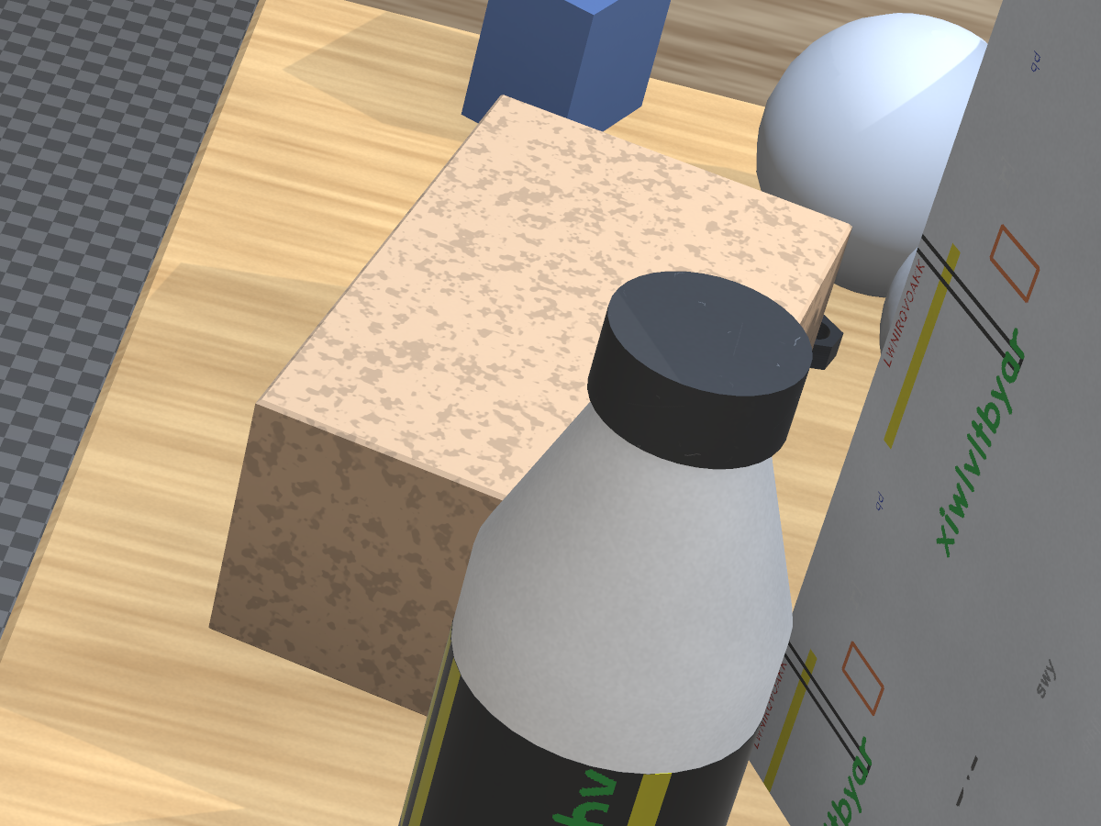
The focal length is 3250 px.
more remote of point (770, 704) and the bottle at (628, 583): Point (770, 704)
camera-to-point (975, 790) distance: 0.557 m
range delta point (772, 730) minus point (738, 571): 0.151 m
